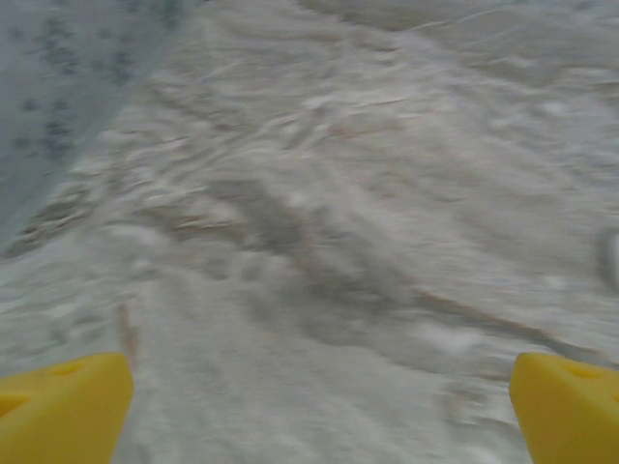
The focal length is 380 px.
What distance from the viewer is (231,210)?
273mm

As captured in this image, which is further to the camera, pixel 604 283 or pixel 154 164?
pixel 154 164

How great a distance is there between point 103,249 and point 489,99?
13.15 inches

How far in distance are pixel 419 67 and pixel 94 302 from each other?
335mm

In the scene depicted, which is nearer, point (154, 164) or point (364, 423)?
point (364, 423)

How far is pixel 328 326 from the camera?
0.23 m

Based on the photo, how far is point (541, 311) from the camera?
22.7cm

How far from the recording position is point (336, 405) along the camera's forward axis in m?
0.20

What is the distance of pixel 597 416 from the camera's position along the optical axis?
0.217 ft

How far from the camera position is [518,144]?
0.30 m

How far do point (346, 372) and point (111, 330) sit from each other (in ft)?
0.47

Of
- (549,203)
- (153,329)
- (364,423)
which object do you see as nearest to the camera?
(364,423)

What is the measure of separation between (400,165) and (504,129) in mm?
99

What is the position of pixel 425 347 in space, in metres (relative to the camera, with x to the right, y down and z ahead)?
(0.064, 0.066, 0.217)

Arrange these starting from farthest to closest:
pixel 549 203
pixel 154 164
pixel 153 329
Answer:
pixel 154 164 → pixel 549 203 → pixel 153 329

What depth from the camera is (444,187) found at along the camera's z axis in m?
0.28

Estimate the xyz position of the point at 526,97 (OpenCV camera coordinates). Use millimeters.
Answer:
(188, -120, 333)

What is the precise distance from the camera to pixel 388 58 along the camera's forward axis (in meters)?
0.37

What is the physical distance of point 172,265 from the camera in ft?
0.82

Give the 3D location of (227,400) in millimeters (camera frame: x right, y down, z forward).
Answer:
(-47, 91, 204)

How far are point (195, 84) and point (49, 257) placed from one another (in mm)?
196

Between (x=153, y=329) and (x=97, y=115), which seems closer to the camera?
(x=153, y=329)

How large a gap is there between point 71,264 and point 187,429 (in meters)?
0.14
